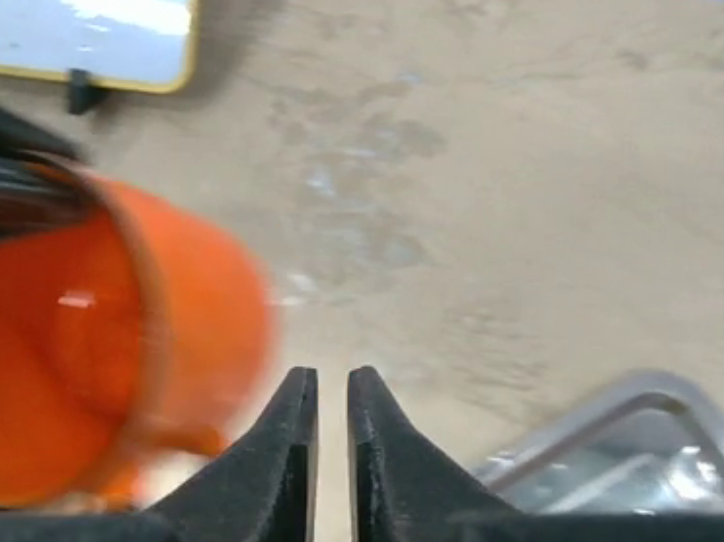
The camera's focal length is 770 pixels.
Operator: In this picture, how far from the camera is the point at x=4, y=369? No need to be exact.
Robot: Roughly 9 in from the viewpoint.
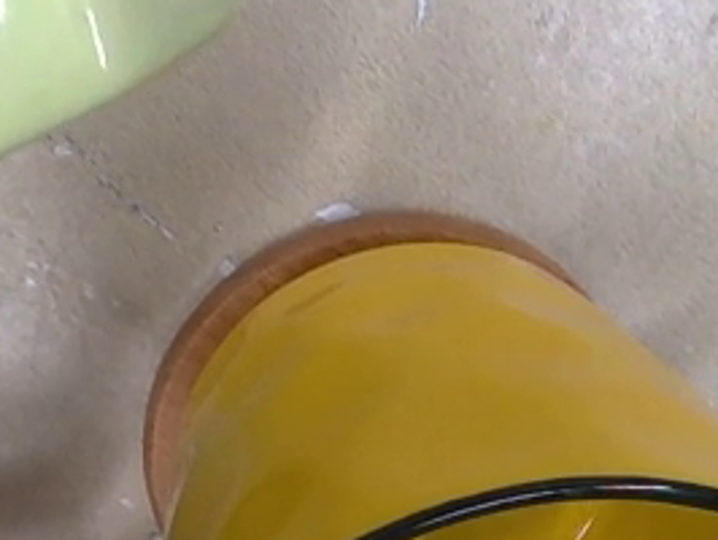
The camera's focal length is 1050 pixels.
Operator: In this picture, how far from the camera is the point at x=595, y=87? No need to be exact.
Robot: Roughly 7 in from the viewpoint.
